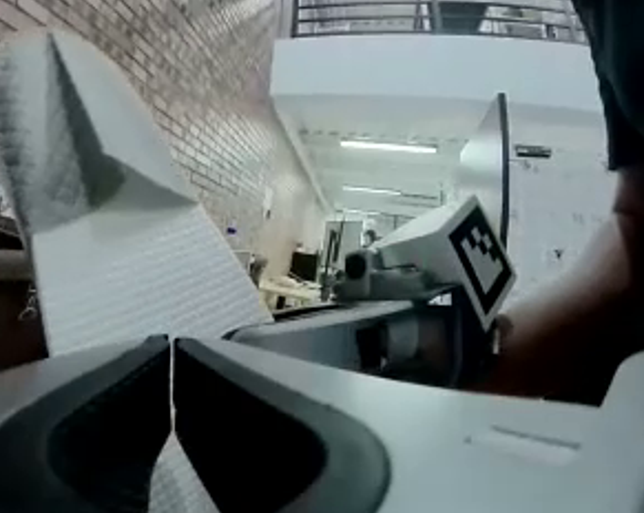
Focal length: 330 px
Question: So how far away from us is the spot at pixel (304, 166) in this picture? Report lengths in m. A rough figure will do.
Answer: approx. 5.4 m

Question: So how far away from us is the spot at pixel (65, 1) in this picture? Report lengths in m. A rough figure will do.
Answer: approx. 0.6 m

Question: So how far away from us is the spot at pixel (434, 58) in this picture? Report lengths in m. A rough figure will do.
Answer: approx. 2.9 m

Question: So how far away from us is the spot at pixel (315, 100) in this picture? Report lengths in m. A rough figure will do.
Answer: approx. 3.1 m

